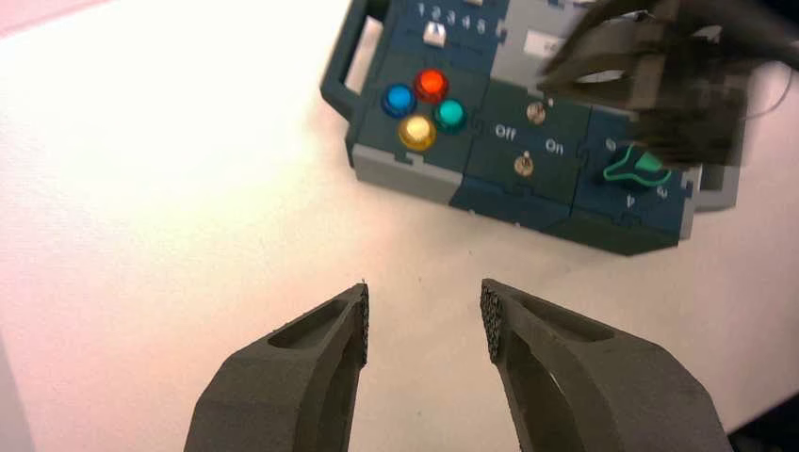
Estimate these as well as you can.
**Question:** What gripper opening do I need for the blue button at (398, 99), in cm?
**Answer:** Around 2.8 centimetres, I'd say.

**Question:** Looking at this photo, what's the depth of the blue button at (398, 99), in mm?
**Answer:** The depth is 362 millimetres.

